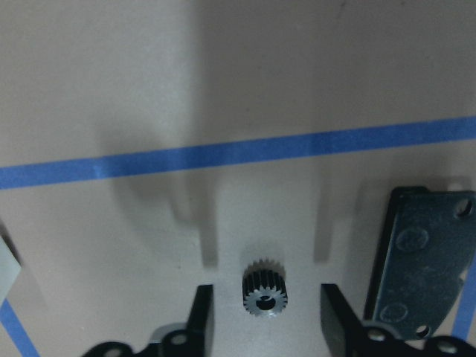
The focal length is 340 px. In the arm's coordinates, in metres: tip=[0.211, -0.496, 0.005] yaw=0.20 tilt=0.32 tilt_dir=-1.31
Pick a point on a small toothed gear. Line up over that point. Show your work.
Small toothed gear: pixel (264, 291)
Spot straight below the gripper: (266, 298)
Gap right in the image ≈ -0.001 m
Gap up in the image ≈ 0.003 m
Image right, in the arm's axes = (cos(yaw), sin(yaw)) = (cos(0.20), sin(0.20)) = (0.980, 0.199)
Image up, in the arm's axes = (-sin(yaw), cos(yaw)) = (-0.199, 0.980)
Move = gap right × image right + gap up × image up = -0.001 × (0.980, 0.199) + 0.003 × (-0.199, 0.980) = (-0.002, 0.003) m
New position = tip + move = (0.211, -0.496) + (-0.002, 0.003) = (0.209, -0.493) m
Distance to move = √((-0.002)² + 0.003²) = 0.004 m
Already lined up (within 0.02 m)? 0.004 < 0.02, so yes
